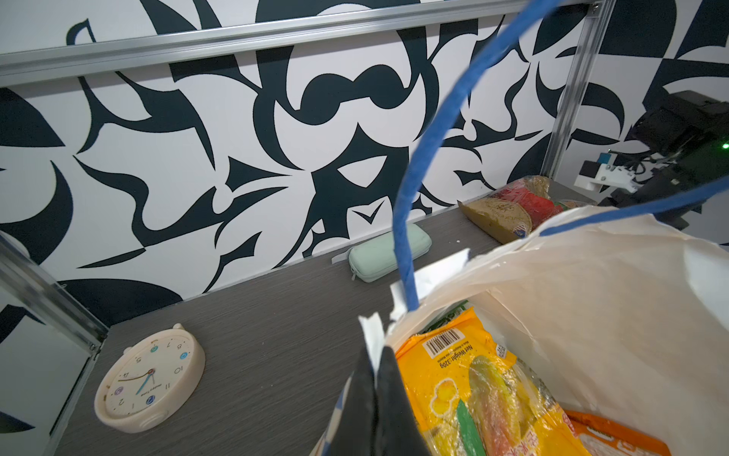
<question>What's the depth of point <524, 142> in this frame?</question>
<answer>approx. 73.0 centimeters</answer>
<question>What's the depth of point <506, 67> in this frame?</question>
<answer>approx. 59.6 centimeters</answer>
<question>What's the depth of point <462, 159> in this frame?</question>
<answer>approx. 67.5 centimeters</answer>
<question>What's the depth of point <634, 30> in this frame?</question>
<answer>approx. 55.5 centimeters</answer>
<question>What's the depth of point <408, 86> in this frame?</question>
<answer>approx. 52.9 centimeters</answer>
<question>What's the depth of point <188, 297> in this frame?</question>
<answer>approx. 55.2 centimeters</answer>
